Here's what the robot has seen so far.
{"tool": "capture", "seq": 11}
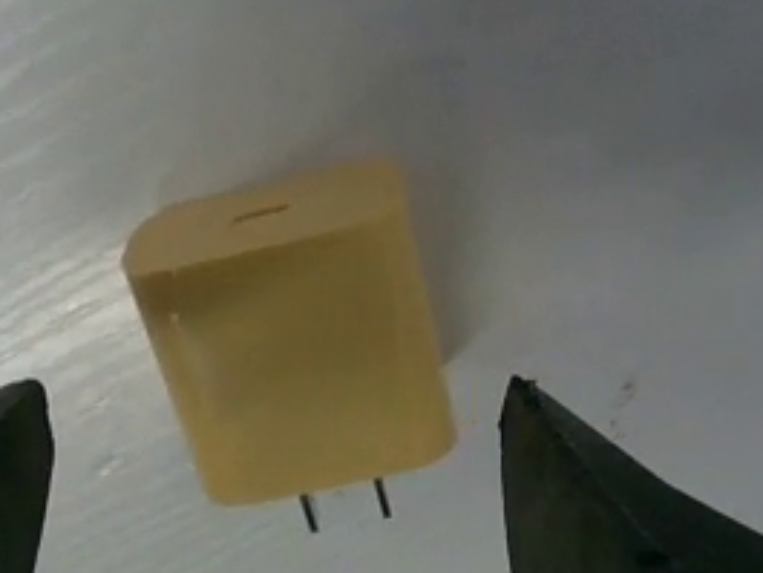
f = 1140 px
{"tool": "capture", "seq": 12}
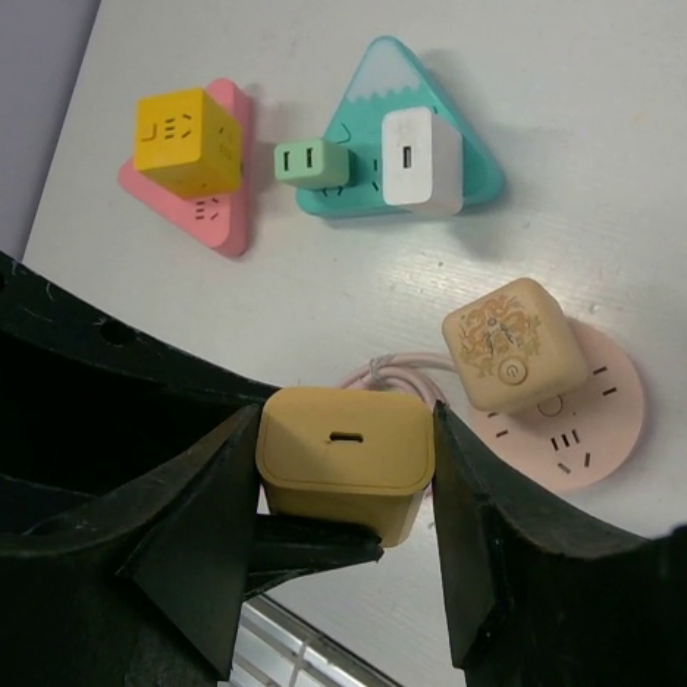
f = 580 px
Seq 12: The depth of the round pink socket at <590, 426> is 13 inches.
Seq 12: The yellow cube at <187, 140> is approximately 3 inches in width.
